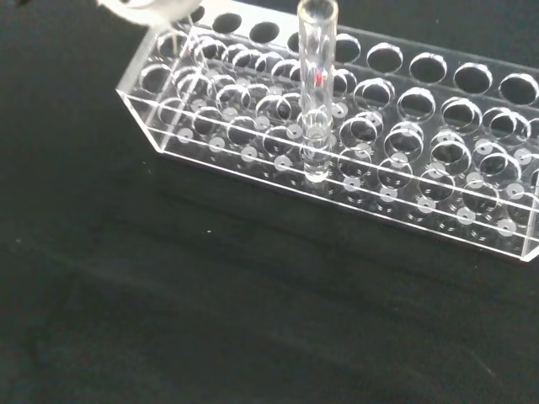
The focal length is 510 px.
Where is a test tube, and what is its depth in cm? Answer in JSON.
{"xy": [317, 14], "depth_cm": 20.5}
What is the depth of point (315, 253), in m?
0.320
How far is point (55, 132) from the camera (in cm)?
37.0
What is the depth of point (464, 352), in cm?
29.2
